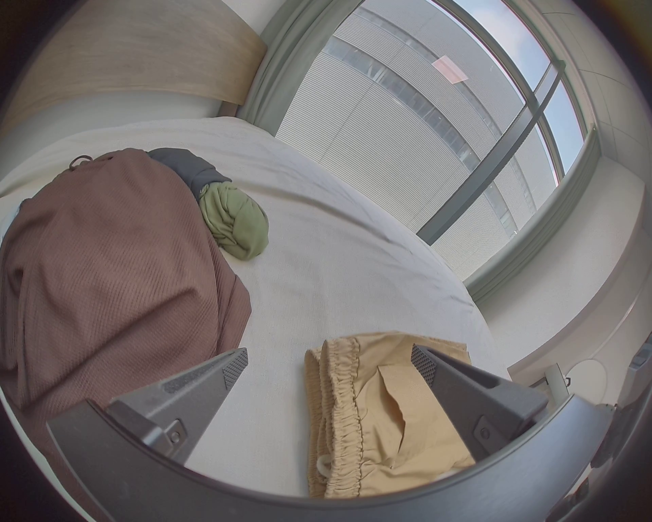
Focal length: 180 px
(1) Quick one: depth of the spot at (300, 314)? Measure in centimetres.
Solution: 21.3cm
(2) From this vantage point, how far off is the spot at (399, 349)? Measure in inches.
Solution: 8.3in
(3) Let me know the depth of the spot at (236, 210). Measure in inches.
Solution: 8.2in
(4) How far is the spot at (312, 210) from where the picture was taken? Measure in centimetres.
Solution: 42.7cm
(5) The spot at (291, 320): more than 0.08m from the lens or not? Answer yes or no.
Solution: yes
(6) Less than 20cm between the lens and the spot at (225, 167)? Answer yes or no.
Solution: no
